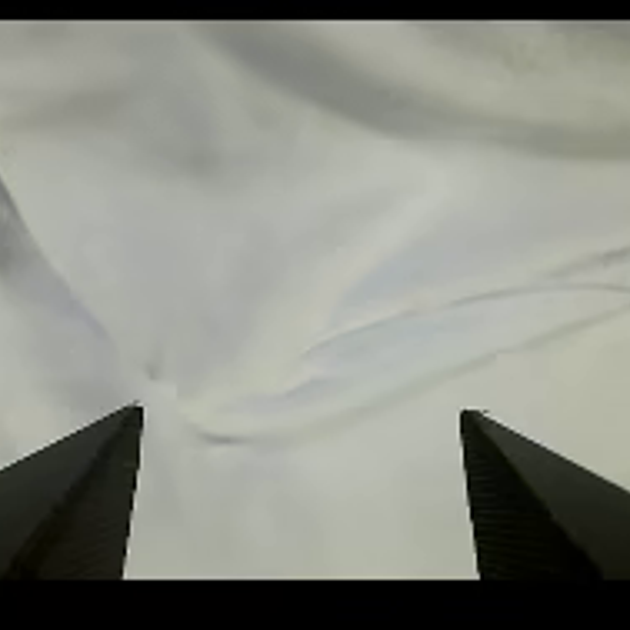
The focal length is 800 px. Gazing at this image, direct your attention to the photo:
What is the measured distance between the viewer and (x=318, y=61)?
0.197 metres

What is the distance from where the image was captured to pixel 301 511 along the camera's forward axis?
0.252 meters

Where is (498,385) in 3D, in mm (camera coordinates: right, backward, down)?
(59, -256, 22)

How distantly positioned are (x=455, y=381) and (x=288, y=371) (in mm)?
56

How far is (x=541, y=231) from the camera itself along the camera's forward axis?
23.9 centimetres

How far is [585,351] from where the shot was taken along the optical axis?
0.863 feet

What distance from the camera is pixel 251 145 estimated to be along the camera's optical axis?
20.1 centimetres

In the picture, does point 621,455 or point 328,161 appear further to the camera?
point 621,455

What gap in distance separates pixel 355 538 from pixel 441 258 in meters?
0.099

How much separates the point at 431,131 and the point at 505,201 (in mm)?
33

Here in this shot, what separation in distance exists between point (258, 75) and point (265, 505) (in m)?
0.128

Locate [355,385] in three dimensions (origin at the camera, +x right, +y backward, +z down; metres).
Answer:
(0.012, -0.238, 0.021)

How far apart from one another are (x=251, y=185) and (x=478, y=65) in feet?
0.221

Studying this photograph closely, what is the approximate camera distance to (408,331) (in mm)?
236

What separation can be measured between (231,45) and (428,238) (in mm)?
77

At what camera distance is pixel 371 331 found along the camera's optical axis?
0.760ft

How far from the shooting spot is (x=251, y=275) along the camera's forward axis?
21.4 cm

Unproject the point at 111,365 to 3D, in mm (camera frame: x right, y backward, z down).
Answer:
(-53, -210, 13)

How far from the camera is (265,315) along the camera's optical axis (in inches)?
8.58

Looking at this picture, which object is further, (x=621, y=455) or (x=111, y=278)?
(x=621, y=455)
